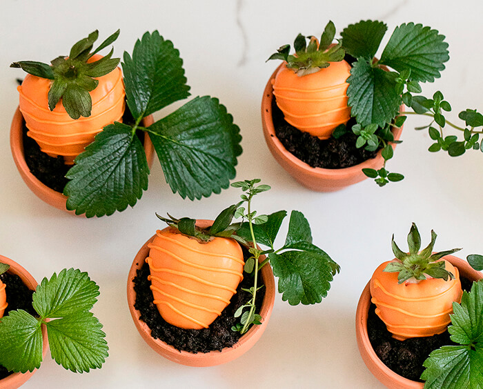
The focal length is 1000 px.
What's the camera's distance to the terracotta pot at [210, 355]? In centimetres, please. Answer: 42.0
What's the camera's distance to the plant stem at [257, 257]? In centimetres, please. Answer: 42.1
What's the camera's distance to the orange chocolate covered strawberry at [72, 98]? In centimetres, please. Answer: 41.9
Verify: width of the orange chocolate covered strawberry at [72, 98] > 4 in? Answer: no
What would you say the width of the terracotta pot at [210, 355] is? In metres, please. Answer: 0.062
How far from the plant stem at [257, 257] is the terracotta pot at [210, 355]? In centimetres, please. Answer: 4.6
